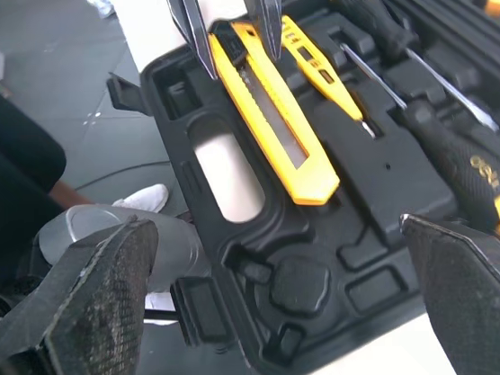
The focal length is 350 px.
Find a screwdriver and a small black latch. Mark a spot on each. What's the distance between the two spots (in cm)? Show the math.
Screwdriver: pixel (488, 194), depth ≈ 16.0 cm
Small black latch: pixel (203, 316), depth ≈ 14.6 cm
Offset in the image plane ≈ 13.9 cm
Depth offset = 16.0 - 14.6 = 1.4 cm
Straight-line distance = √(offset in the image plane² + depth offset²) = √(13.9² + 1.4²) = 14.0 cm
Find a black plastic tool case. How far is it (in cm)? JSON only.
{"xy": [308, 282], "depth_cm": 16.3}
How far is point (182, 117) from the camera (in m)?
0.226
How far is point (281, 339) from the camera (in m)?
0.155
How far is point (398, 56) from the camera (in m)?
0.218
